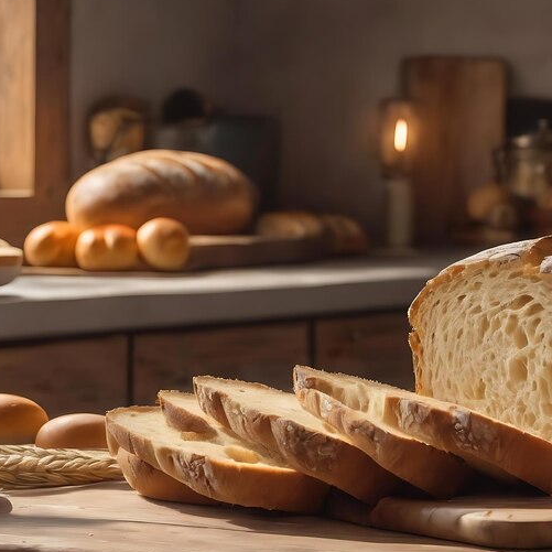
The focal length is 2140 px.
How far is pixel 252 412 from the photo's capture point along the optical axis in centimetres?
198

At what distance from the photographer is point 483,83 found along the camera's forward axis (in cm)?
624

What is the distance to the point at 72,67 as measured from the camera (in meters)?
5.58

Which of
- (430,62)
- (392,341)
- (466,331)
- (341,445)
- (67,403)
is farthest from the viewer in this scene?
(430,62)

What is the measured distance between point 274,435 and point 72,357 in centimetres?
223

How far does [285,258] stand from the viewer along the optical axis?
5242 mm

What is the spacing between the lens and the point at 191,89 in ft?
20.1

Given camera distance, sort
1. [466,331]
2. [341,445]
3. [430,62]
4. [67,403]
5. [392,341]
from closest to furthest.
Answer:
[341,445] < [466,331] < [67,403] < [392,341] < [430,62]

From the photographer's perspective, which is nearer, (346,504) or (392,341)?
(346,504)

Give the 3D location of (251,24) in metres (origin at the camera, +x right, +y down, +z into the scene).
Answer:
(-0.07, -0.76, 6.50)

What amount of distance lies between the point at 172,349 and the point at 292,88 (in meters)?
2.30

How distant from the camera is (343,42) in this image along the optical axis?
6.42 m

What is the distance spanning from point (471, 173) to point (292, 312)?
188 centimetres

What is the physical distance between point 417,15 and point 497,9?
0.24 m

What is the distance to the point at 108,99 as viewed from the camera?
573cm

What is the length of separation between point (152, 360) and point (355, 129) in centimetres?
227

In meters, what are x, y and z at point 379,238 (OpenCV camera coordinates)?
(0.31, -0.11, 6.45)

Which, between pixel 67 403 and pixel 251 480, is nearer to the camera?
pixel 251 480

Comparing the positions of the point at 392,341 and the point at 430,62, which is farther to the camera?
the point at 430,62

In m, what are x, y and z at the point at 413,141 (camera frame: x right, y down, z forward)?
(0.39, -0.38, 6.07)

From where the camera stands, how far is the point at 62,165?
18.2 feet

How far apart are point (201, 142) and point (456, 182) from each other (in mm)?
904

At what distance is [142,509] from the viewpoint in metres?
2.01
